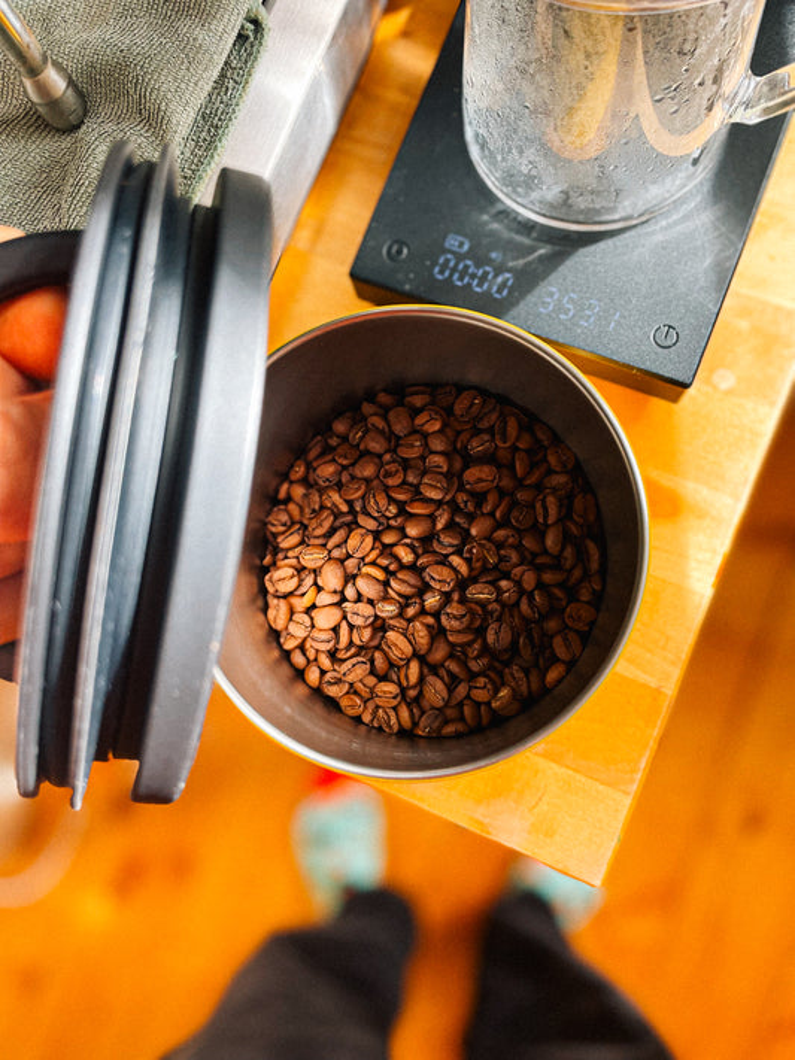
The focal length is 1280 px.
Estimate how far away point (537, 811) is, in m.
0.34
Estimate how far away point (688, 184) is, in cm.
32.9
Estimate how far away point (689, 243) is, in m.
0.33
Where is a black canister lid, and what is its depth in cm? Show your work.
Location: (143, 476)
Edge pixels: (76, 802), (170, 154)
Size in the image = √((170 − 76)² + (802 − 154)²) = 655 px
True size ≈ 12.2 cm
Depth = focal length × true size / size in the image = 1280 × 12.2 / 655 = 23.8 cm
